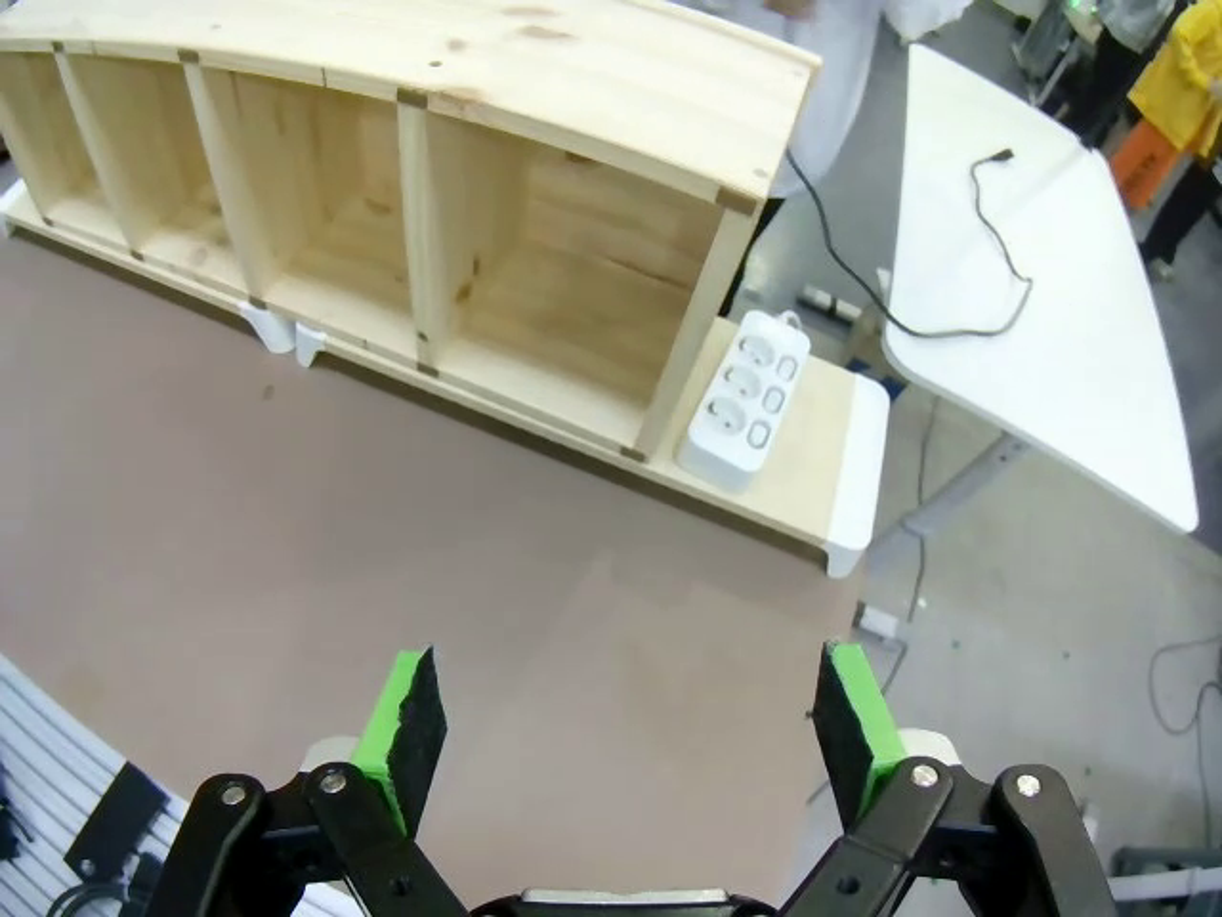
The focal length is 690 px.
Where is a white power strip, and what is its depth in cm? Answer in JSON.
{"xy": [745, 405], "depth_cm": 58.1}
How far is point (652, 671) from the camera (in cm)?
54.8
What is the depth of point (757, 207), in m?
0.33
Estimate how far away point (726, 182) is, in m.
0.33
